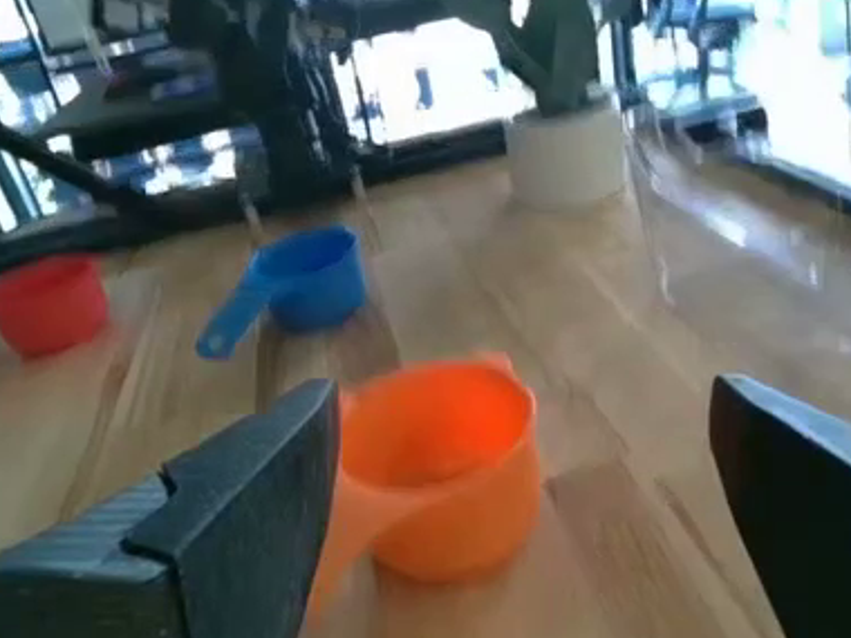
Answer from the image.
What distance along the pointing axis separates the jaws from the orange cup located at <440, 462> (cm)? 18.3
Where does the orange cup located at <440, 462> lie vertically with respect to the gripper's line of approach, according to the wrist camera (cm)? 13.5 down
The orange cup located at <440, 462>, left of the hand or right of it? left
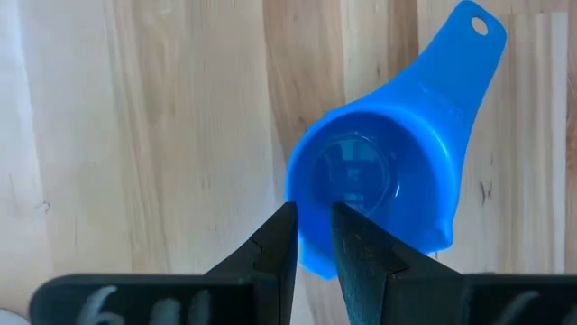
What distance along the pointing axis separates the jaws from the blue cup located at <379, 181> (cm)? 6.0
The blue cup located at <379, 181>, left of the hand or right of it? right
